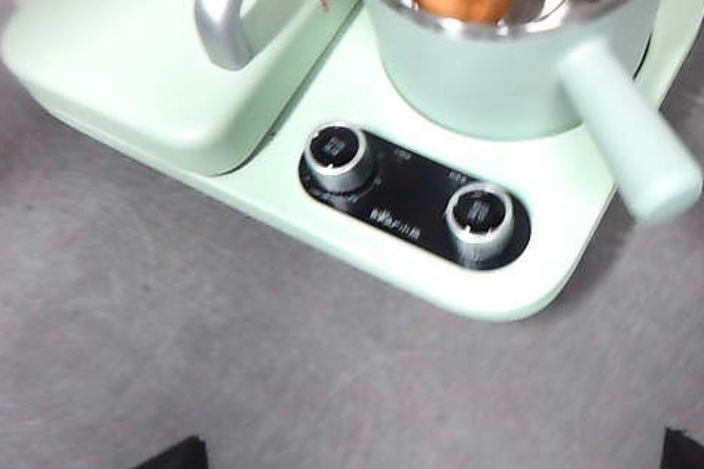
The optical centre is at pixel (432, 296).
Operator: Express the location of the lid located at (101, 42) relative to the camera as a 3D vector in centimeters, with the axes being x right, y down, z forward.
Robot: (-18.4, -14.1, 37.4)
